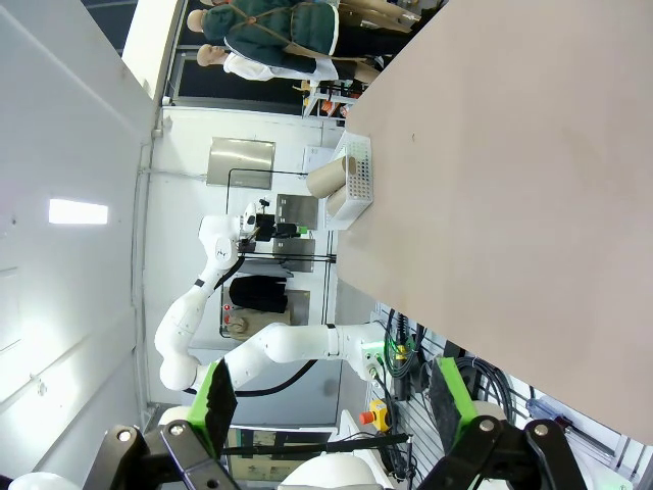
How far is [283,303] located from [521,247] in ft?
12.980

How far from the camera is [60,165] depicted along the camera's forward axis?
2026mm

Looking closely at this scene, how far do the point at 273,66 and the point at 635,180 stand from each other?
228.1 cm

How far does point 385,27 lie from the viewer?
7.160 feet

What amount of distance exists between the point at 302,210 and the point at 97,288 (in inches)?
96.87

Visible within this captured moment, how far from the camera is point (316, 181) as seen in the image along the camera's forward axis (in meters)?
1.035

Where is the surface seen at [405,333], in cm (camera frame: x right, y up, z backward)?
(21.5, -20.8, -101.2)

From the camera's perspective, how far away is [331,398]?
4376mm

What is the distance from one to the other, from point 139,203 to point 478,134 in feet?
13.627

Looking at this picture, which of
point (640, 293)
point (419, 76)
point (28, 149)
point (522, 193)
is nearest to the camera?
point (640, 293)

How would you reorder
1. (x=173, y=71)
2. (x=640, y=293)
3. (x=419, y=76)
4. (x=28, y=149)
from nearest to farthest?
(x=640, y=293)
(x=419, y=76)
(x=28, y=149)
(x=173, y=71)

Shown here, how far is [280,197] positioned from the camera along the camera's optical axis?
14.169ft

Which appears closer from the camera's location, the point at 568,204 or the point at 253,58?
the point at 568,204

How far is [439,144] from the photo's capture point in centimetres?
60.1

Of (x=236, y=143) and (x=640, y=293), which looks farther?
(x=236, y=143)

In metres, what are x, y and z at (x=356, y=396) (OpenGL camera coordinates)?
(0.290, -1.443, -3.706)

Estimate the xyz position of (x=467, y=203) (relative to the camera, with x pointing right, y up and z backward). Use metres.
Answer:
(0.204, 0.081, -0.513)

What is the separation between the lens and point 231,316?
4.191m

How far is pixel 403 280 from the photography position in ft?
2.415

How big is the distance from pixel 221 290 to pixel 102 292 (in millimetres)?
1472

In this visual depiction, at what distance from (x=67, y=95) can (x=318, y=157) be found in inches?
113.87

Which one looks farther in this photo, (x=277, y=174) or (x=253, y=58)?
(x=277, y=174)

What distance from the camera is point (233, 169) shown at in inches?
164.58
